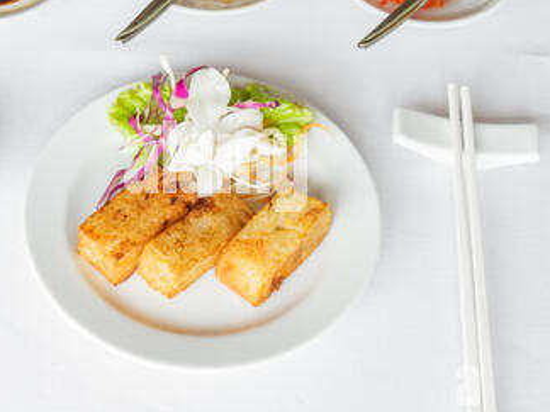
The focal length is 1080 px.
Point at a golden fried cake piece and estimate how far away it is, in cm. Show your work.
Pixel: (274, 244)
Edges: (230, 287), (319, 200)
Size in the image = sqrt((319 - 230)^2 + (287 - 200)^2) = 124 px
True size ≈ 6.9 cm
Distance from the camera = focal length * true size / size in the image = 1080 * 6.9 / 124 = 60.1 cm
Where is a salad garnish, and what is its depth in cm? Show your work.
Pixel: (202, 128)
Edges: (121, 133), (311, 119)
Size in the image = sqrt((311 - 121)^2 + (133 - 119)^2) = 191 px
True size ≈ 11.2 cm
Distance from the camera = focal length * true size / size in the image = 1080 * 11.2 / 191 = 63.3 cm
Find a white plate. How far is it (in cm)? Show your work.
Pixel: (206, 302)
Edges: (29, 238), (369, 275)
Size in the image = sqrt((369 - 29)^2 + (275 - 238)^2) = 342 px
True size ≈ 18.8 cm
Distance from the camera = focal length * true size / size in the image = 1080 * 18.8 / 342 = 59.4 cm
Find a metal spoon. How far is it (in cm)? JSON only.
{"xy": [413, 4], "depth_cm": 66.5}
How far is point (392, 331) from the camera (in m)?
0.60
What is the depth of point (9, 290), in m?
0.61
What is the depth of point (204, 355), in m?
0.57
